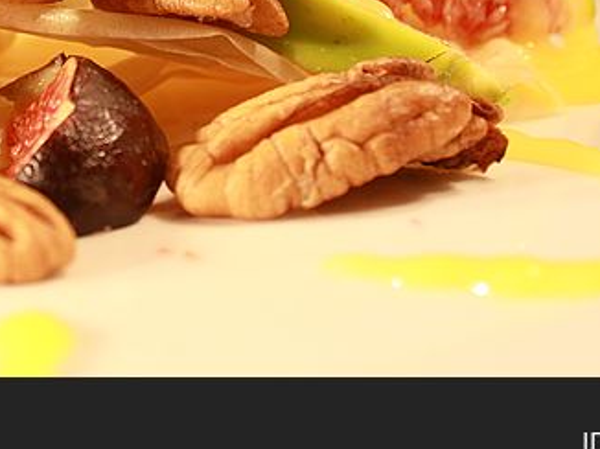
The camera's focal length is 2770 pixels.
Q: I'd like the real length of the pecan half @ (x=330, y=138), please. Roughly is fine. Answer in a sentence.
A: At full length, the pecan half @ (x=330, y=138) measures close to 38 mm.
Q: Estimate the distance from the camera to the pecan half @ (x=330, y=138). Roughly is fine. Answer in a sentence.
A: The pecan half @ (x=330, y=138) has a depth from the camera of 314 mm.
